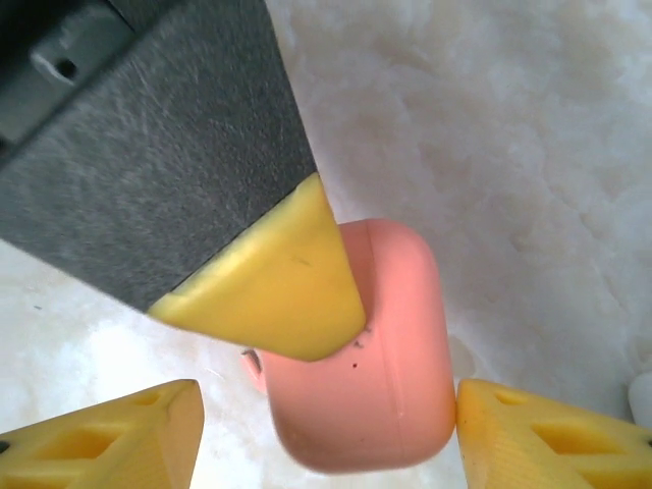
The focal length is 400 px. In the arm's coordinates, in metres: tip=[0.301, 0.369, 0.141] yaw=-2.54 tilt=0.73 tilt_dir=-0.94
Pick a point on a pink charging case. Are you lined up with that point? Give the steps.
Pink charging case: pixel (372, 406)
Where the gripper would land if it went straight down: (328, 400)
Gap right in the image ≈ 0.009 m
Gap up in the image ≈ 0.000 m
Image right, in the arm's axes = (cos(yaw), sin(yaw)) = (cos(-2.54), sin(-2.54)) = (-0.824, -0.566)
Image up, in the arm's axes = (-sin(yaw), cos(yaw)) = (0.566, -0.824)
Move = gap right * image right + gap up * image up = 0.009 * (-0.824, -0.566) + 0.000 * (0.566, -0.824) = (-0.007, -0.005) m
Target = tip + move = (0.301, 0.369) + (-0.007, -0.005) = (0.294, 0.364) m
Distance to move = sqrt((-0.007)^2 + (-0.005)^2) = 0.009 m
Lined up (within 0.02 m)? 0.009 < 0.02, so yes
